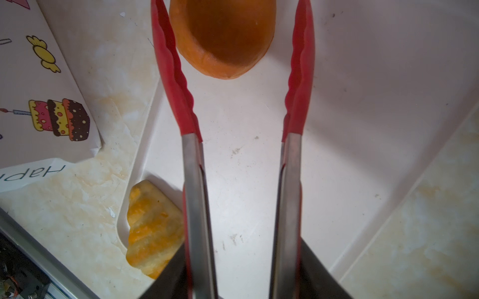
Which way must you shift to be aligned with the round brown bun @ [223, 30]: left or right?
The round brown bun @ [223, 30]? left.
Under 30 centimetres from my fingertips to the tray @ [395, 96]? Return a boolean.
true
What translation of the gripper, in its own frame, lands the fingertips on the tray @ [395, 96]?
Using the gripper's own axes, the move from the fingertips to the tray @ [395, 96] is 5.5 inches right, 2.3 inches up and 3.8 inches forward.
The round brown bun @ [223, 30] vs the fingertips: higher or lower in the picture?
The round brown bun @ [223, 30] is higher in the picture.
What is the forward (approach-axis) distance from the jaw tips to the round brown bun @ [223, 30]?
3.8 inches.
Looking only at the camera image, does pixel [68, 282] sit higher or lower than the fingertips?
In the camera image, pixel [68, 282] appears lower than the fingertips.
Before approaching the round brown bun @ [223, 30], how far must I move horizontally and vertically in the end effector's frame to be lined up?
Move the gripper 0.6 inches left and 4.2 inches up.
